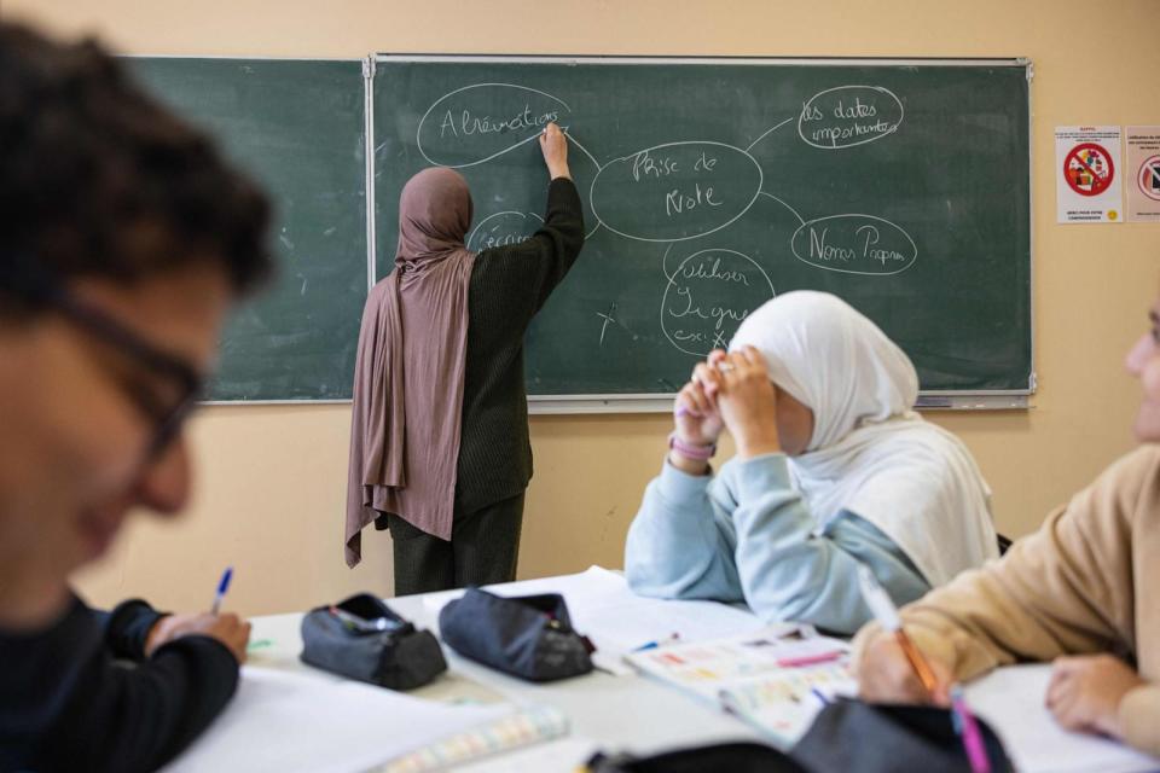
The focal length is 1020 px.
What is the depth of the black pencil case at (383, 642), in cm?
129.6
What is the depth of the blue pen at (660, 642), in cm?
146.4
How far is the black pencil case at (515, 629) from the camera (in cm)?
134.4
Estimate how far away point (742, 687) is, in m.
1.31
